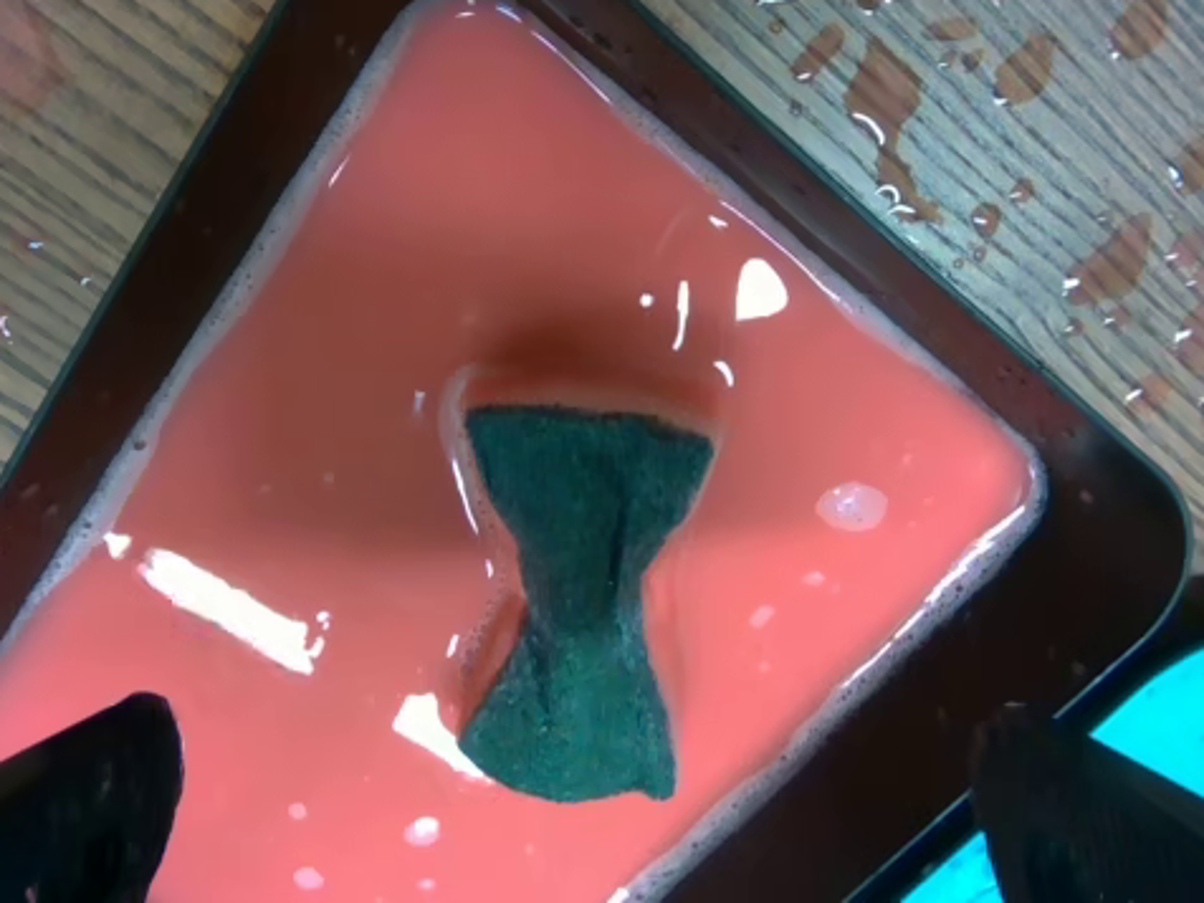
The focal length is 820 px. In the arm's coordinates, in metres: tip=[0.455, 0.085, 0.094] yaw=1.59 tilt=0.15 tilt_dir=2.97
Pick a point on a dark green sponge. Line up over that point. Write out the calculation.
Dark green sponge: pixel (575, 600)
Spot straight below the gripper: (565, 516)
Error right in the picture ≈ 0.003 m
Error up in the picture ≈ -0.019 m
Picture right, in the arm's axes = (cos(yaw), sin(yaw)) = (cos(1.59), sin(1.59)) = (-0.019, 1.000)
Picture up, in the arm's axes = (-sin(yaw), cos(yaw)) = (-1.000, -0.019)
Move = error right × picture right + error up × picture up = 0.003 × (-0.019, 1.000) + (-0.019) × (-1.000, -0.019) = (0.019, 0.003) m
Goal = tip + move = (0.455, 0.085) + (0.019, 0.003) = (0.474, 0.088) m
Distance to move = √(0.019² + 0.003²) = 0.019 m
Already lined up (within 0.02 m)? 0.019 < 0.02, so yes
